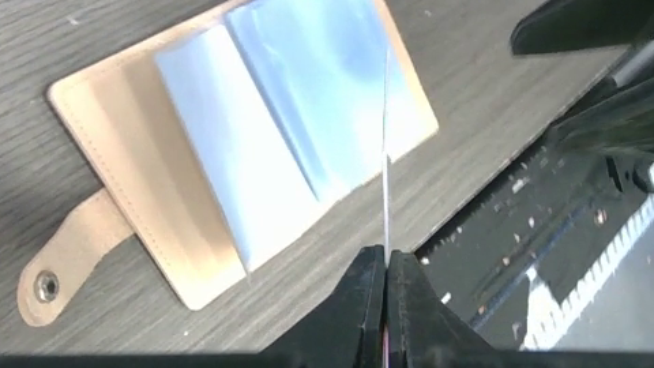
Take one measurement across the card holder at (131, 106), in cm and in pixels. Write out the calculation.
Actual span ≈ 10.0 cm
Edge pixels: (147, 38), (254, 267)
Span in the image = √((254 - 147)² + (267 - 38)²) = 253 px
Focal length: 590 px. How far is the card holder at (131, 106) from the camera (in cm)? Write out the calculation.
Distance = focal length × actual span / span in the image = 590 × 10.0 / 253 = 23.3 cm
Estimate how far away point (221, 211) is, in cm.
22.9
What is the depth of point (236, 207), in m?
0.235
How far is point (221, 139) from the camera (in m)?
0.241
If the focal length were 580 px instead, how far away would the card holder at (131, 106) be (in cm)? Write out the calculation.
Distance = focal length × actual span / span in the image = 580 × 10.0 / 253 = 22.9 cm
